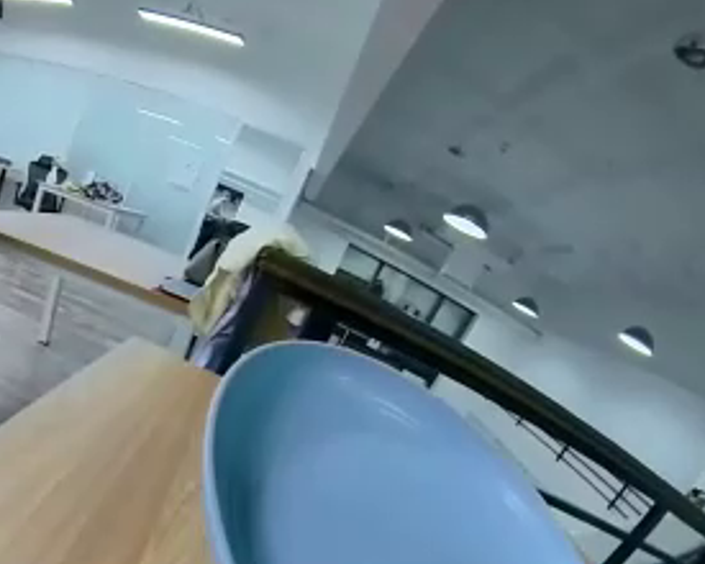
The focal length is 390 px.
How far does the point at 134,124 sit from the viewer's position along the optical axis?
446.7cm

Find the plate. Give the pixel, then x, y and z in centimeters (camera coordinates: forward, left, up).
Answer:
(398, 498), at (16.9, -2.6, -10.2)

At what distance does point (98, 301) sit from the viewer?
283.7 centimetres

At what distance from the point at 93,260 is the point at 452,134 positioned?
181.06 inches

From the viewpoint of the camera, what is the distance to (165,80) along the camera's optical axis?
177.59 inches

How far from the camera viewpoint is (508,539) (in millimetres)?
185

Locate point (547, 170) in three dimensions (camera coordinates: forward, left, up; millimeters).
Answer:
(4557, -2228, 1337)

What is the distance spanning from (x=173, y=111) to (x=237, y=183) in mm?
1234

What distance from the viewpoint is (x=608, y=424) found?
17.930 ft

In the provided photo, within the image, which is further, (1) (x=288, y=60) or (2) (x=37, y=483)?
(1) (x=288, y=60)

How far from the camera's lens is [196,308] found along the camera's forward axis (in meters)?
0.823

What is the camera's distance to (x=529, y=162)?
462.1 cm

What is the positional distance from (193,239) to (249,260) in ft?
14.290

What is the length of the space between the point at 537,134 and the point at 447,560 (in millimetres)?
4683

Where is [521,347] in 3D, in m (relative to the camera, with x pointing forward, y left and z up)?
(7.600, -3.354, -1.144)

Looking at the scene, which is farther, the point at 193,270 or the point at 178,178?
the point at 178,178

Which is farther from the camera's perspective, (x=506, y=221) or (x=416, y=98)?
(x=506, y=221)

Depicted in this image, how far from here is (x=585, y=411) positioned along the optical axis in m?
5.900
